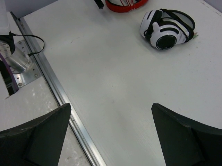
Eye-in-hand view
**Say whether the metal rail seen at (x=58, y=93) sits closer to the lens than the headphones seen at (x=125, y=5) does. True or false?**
True.

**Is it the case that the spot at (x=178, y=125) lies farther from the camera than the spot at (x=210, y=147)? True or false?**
True.

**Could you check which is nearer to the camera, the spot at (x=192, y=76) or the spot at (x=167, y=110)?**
The spot at (x=167, y=110).

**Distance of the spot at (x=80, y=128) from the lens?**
0.410 metres.

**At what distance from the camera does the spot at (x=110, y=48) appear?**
0.516 metres.

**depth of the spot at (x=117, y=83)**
0.460 metres.

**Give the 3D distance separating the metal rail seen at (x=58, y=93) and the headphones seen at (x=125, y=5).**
0.462 metres.

